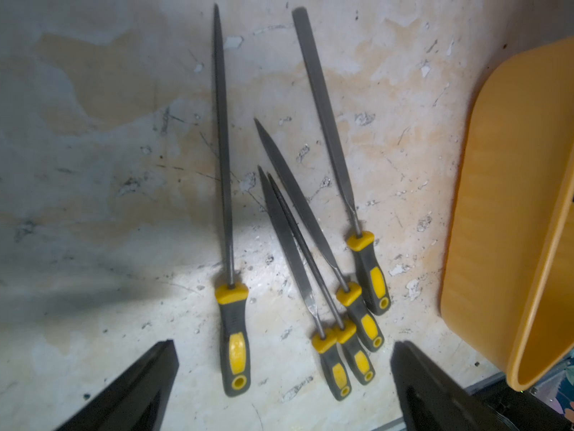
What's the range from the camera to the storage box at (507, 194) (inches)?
6.2
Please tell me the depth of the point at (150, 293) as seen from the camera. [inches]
4.6
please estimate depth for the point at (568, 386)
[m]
0.515
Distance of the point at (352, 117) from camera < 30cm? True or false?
True
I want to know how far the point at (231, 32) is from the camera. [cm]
10.3
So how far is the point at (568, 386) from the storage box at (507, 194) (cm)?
69.2
